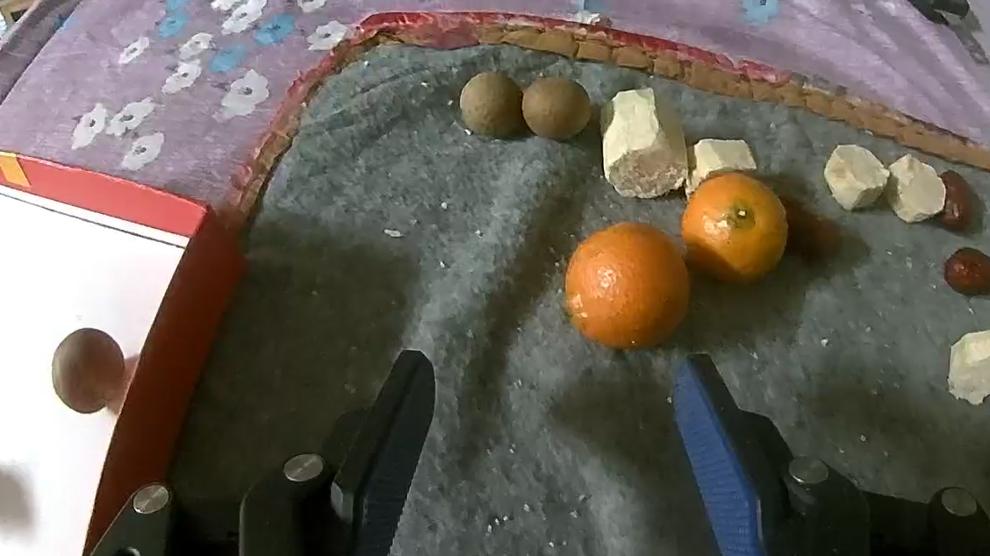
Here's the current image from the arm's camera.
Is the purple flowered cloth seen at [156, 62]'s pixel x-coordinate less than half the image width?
yes
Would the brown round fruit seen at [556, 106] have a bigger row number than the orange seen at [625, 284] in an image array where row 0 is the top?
no
